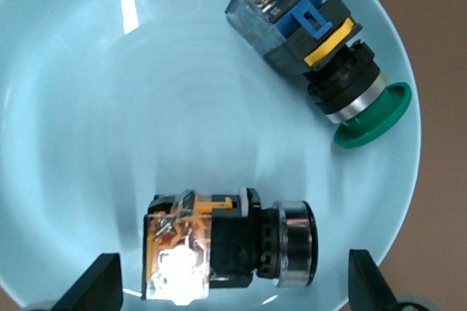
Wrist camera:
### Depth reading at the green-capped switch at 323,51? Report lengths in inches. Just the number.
5.6

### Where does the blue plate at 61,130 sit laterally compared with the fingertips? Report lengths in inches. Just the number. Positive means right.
-2.9

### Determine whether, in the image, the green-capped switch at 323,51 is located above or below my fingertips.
above

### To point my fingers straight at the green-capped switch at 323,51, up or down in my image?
up

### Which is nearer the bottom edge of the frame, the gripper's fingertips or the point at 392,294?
the point at 392,294

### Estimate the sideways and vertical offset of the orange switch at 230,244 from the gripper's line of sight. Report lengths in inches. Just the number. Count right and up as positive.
-0.1, 0.5

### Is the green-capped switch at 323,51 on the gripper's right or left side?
right

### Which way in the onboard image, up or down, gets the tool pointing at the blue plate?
up

